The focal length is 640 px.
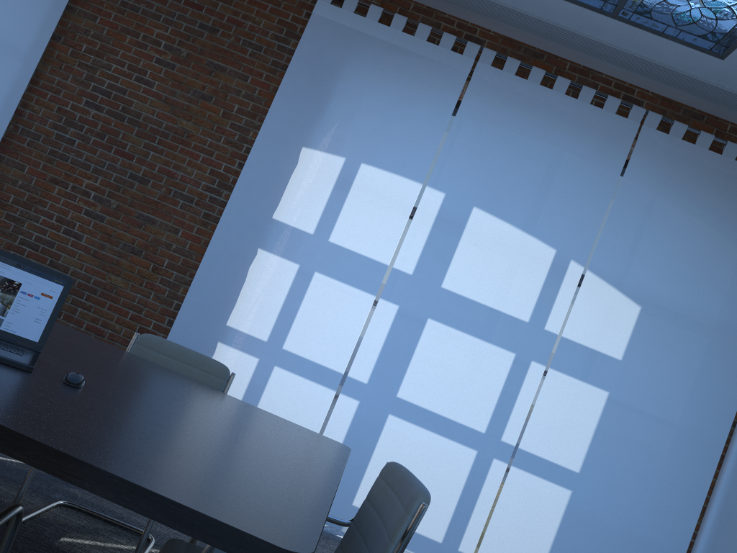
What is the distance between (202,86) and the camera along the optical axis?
4999 mm

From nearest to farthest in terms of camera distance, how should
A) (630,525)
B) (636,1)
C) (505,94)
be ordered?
(636,1)
(630,525)
(505,94)

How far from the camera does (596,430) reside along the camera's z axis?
460cm

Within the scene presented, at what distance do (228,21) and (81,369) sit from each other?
3.77 m

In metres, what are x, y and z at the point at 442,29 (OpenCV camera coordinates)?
(0.58, -2.15, 5.05)

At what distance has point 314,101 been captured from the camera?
489 cm

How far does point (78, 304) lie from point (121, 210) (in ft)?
2.59

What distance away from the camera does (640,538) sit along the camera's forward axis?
14.8 ft

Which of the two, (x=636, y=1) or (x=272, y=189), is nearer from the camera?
(x=636, y=1)

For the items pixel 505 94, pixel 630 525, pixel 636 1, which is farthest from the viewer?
pixel 505 94

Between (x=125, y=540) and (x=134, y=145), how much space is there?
10.2 feet

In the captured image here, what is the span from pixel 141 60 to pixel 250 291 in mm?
2060

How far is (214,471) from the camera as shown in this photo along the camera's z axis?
160cm

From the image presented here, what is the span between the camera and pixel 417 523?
184 cm

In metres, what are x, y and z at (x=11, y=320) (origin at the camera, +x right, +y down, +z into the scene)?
(-1.15, 0.06, 2.05)

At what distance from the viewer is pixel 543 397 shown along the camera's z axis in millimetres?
4628

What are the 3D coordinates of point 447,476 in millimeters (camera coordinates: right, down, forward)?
(566, 1252, 4583)

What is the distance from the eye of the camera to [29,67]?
496 centimetres

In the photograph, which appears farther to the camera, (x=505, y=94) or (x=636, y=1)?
(x=505, y=94)

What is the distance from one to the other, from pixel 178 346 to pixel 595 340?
2.98 meters

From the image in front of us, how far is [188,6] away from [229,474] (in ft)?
14.9

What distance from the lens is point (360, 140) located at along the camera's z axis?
15.9 ft
